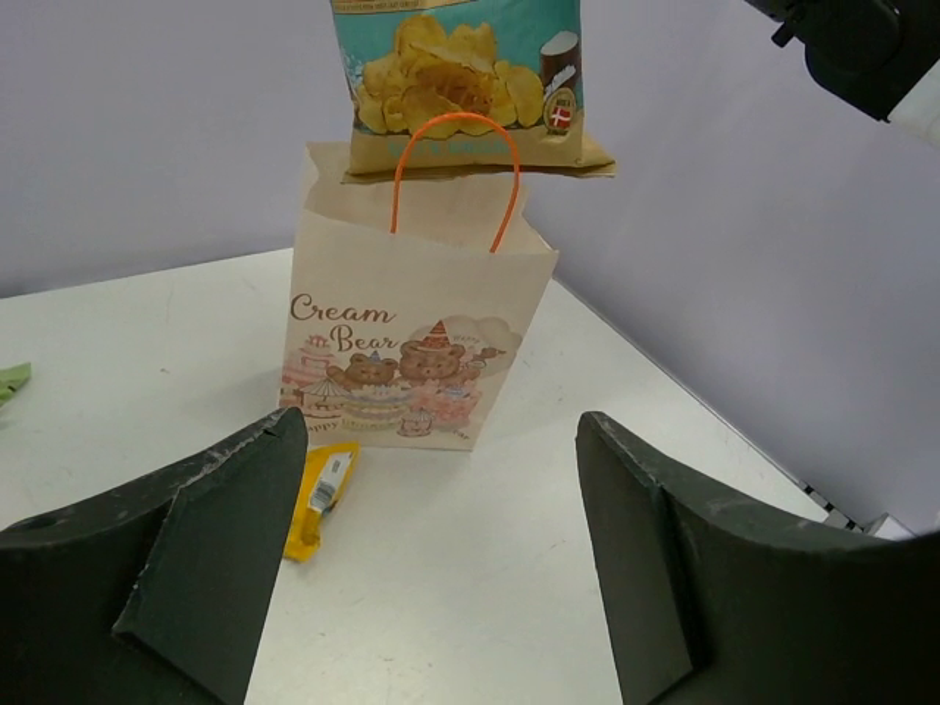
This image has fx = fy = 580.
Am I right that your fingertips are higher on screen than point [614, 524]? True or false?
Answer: True.
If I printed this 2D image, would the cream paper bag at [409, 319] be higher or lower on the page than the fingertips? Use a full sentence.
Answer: The cream paper bag at [409, 319] is higher in the 2D image.
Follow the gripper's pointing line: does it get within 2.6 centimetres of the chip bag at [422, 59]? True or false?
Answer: false
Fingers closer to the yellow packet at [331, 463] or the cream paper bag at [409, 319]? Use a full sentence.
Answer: Between the cream paper bag at [409, 319] and the yellow packet at [331, 463], the closer to the fingers is the cream paper bag.
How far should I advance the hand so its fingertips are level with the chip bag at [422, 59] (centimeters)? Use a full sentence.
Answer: Measured along the approach axis, the fingertips are short of the chip bag at [422, 59] by 29.1 centimetres.
